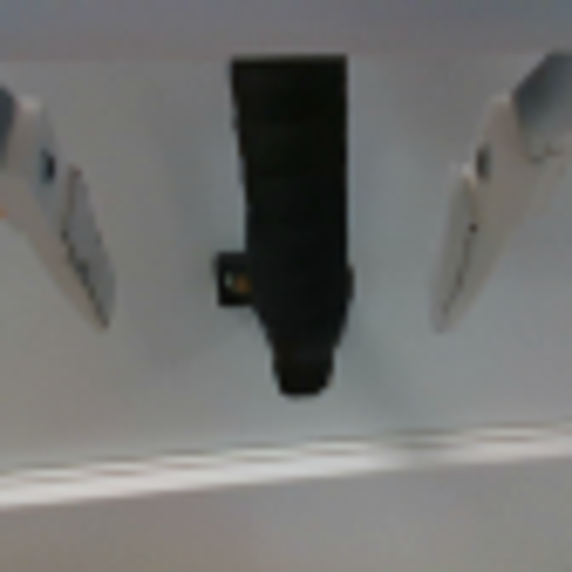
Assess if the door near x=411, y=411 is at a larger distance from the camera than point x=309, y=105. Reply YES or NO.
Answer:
YES
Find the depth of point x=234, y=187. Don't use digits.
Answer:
Eleven inches
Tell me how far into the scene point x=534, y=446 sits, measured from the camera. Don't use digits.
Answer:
Fourteen inches
